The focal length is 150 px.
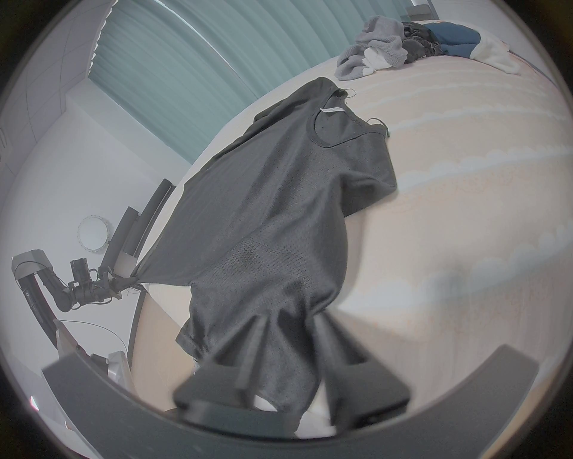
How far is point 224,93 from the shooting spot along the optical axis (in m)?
1.237

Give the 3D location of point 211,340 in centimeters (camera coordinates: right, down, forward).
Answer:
(-8.5, 12.5, 14.2)

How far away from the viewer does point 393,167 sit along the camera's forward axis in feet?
0.344

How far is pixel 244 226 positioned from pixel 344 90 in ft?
0.990

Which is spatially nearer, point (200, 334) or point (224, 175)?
point (200, 334)

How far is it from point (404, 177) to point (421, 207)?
0.029 metres

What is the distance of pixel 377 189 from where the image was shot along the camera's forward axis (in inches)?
4.05

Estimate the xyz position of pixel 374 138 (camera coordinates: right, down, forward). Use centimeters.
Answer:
(10.0, -10.3, 14.6)

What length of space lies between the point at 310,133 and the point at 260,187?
12.1 cm

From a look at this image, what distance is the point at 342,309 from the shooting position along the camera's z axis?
8.1 centimetres

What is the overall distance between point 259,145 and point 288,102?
0.115 meters

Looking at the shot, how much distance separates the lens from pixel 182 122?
5.197ft

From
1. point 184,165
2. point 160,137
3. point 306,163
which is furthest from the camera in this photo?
point 184,165

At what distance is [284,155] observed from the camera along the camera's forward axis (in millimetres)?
246

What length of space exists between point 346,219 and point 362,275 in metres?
0.062

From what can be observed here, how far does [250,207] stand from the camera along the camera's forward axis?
22.8cm

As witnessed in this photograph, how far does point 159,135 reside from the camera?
5.687 feet

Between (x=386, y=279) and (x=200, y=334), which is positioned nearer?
(x=386, y=279)

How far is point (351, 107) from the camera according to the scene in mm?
183

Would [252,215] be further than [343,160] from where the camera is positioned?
Yes

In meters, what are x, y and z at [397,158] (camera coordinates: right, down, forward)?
(0.094, -0.060, 0.106)

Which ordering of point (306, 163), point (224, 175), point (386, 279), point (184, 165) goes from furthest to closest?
point (184, 165), point (224, 175), point (306, 163), point (386, 279)

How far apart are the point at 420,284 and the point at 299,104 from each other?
0.365m
